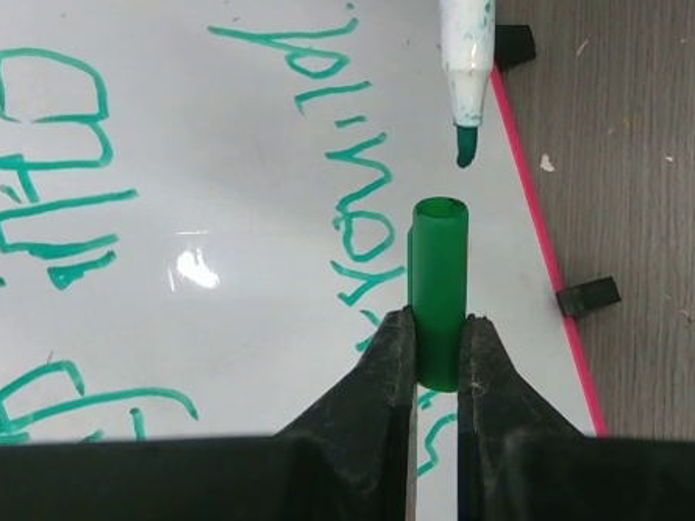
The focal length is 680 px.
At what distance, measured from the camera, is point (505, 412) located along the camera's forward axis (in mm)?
90

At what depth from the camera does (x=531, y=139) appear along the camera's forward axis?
357 millimetres

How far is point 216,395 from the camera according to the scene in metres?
0.257

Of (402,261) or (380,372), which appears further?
(402,261)

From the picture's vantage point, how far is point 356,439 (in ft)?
0.272

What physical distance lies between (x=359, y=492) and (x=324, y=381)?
0.693 feet

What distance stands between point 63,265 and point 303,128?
4.32 inches

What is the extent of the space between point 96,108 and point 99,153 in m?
0.019

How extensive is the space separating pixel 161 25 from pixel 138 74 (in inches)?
0.99

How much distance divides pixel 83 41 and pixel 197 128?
0.053m

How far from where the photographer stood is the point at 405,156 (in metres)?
0.312

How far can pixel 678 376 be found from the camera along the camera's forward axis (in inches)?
12.34

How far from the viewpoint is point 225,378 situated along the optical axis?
260mm

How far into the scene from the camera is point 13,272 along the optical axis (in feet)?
0.810

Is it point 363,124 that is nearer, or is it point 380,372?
point 380,372

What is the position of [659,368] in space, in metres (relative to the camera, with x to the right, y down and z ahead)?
(0.155, 0.054, 0.318)

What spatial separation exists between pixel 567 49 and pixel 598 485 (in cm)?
35.8

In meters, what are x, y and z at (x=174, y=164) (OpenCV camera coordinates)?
(-0.066, -0.038, 0.275)

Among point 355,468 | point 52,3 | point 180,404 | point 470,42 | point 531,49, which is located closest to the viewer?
point 355,468

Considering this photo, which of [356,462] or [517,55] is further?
[517,55]

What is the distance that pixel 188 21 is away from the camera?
29.3 centimetres

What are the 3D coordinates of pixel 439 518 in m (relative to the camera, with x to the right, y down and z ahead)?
(0.038, 0.105, 0.272)

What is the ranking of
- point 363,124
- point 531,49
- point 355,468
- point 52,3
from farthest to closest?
point 531,49 → point 363,124 → point 52,3 → point 355,468
